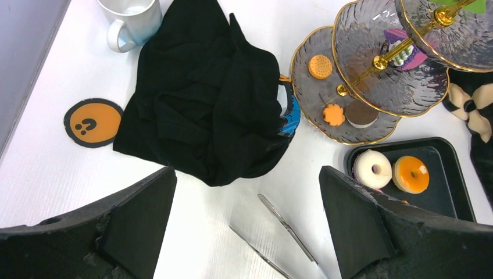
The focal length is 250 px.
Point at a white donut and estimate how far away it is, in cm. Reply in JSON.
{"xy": [372, 168], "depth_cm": 46.0}
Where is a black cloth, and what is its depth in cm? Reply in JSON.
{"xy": [200, 125], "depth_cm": 38.6}
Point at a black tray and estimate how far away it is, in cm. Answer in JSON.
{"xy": [444, 200], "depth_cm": 49.2}
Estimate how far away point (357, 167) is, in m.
0.446
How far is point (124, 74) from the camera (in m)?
0.426
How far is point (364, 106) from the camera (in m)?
0.456
